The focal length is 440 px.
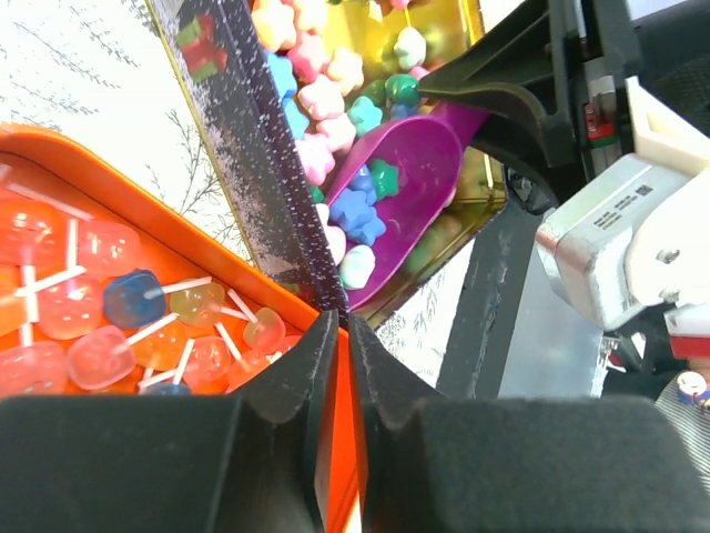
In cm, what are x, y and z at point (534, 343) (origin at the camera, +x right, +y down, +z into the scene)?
(21.7, 8.4, 50.0)

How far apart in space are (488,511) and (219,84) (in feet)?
0.563

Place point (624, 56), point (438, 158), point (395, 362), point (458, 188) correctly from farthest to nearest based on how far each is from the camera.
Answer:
point (458, 188)
point (438, 158)
point (624, 56)
point (395, 362)

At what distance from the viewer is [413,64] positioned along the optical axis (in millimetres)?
262

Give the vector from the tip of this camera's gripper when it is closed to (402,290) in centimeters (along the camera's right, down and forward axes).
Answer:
(3.3, -0.7, 9.8)

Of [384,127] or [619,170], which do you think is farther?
[384,127]

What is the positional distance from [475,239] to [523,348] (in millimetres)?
171

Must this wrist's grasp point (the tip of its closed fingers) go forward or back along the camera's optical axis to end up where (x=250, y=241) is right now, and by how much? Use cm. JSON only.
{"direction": "forward", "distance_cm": 5.7}

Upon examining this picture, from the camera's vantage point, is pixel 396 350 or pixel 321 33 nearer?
pixel 321 33

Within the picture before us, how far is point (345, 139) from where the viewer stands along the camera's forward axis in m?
0.224

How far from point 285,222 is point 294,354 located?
86mm

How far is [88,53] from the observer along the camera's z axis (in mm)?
156

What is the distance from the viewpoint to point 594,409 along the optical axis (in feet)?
0.107

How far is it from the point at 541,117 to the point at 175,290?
157 mm

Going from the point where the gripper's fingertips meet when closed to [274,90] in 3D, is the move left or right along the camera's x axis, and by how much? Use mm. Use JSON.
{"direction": "left", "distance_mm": 24}

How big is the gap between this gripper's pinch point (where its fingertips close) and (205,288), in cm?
7.0

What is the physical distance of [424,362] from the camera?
0.333 metres

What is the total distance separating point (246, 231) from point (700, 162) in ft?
0.549

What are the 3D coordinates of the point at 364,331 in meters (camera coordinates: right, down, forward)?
(0.005, 0.017, 0.123)

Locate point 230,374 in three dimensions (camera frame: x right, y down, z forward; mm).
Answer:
(-54, 48, 200)

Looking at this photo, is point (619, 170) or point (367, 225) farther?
point (367, 225)

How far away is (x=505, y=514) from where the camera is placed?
28 mm

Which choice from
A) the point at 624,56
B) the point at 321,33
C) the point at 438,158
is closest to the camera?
the point at 624,56

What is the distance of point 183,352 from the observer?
18.1 cm

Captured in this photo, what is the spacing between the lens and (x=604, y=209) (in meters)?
0.125

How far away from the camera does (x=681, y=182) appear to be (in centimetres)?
11.8

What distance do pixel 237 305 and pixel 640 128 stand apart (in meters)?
0.168
